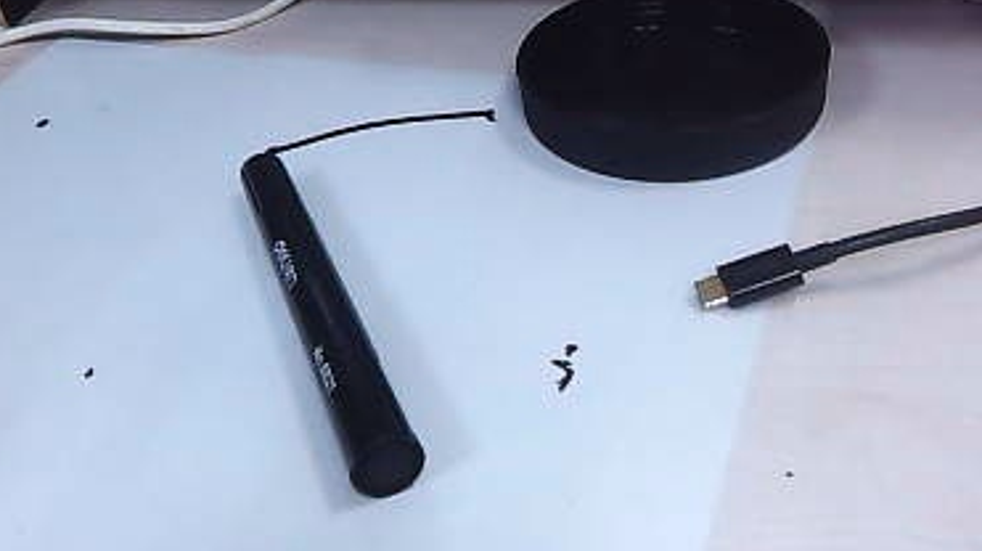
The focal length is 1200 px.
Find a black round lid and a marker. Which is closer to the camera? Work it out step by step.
Black round lid: pixel (647, 80), depth: about 39.0 cm
Marker: pixel (382, 451), depth: about 27.6 cm
Depths: 27.6 < 39.0
Closer to the camera: marker
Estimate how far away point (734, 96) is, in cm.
37.3
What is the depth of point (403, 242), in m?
0.359
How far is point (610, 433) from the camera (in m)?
0.287
